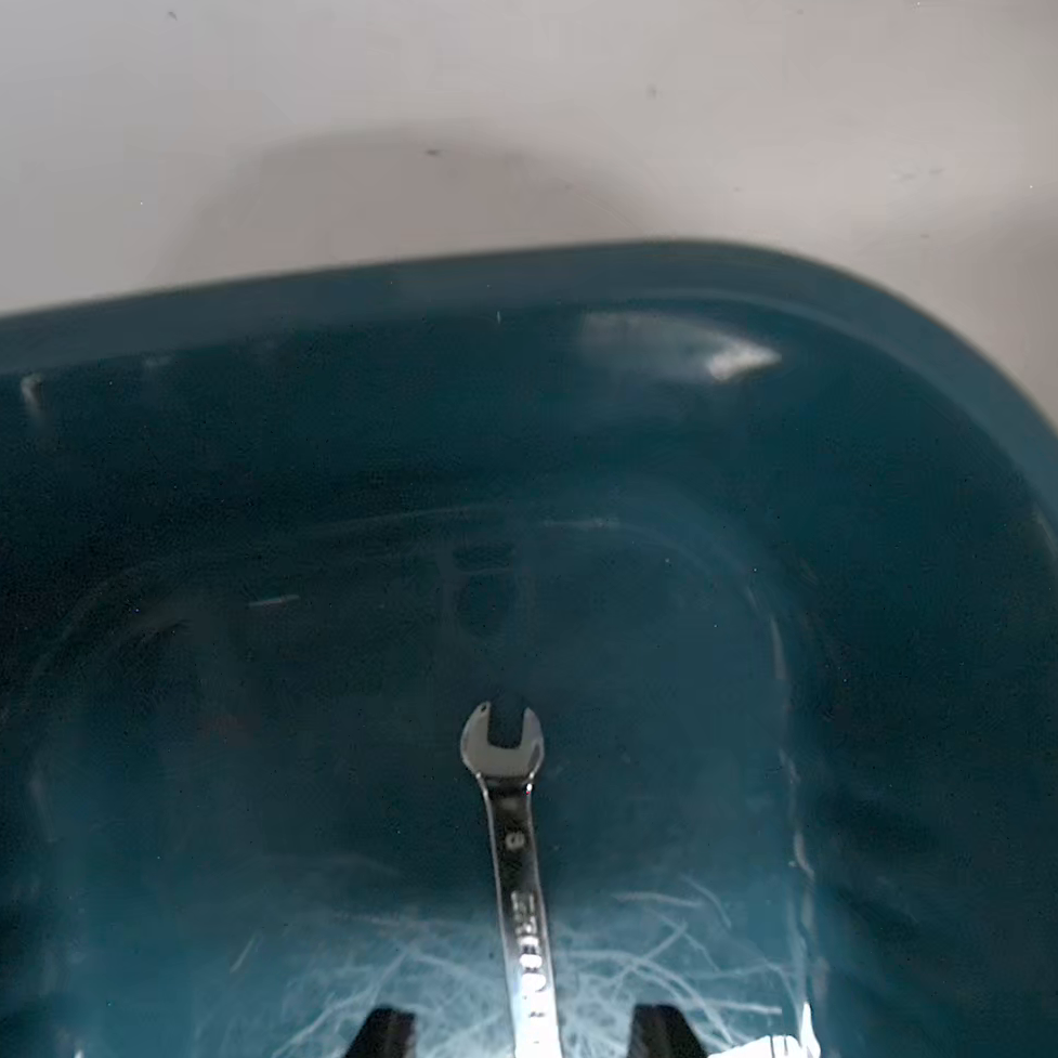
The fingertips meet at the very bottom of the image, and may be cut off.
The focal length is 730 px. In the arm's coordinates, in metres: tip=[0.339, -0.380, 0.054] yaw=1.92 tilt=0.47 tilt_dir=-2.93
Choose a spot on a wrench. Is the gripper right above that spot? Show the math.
Wrench: pixel (507, 768)
Spot straight below the gripper: (516, 922)
Error right in the image ≈ -0.001 m
Error up in the image ≈ 0.026 m
Image right, in the arm's axes = (cos(yaw), sin(yaw)) = (cos(1.92), sin(1.92)) = (-0.342, 0.940)
Image up, in the arm's axes = (-sin(yaw), cos(yaw)) = (-0.940, -0.342)
Move = error right · image right + error up · image up = -0.001 · (-0.342, 0.940) + 0.026 · (-0.940, -0.342) = (-0.024, -0.010) m
New position = tip + move = (0.339, -0.380) + (-0.024, -0.010) = (0.315, -0.390) m
Length of the move = √((-0.024)² + (-0.010)²) = 0.026 m
Lined up (within 0.02 m)? 0.026 ≥ 0.02, so no
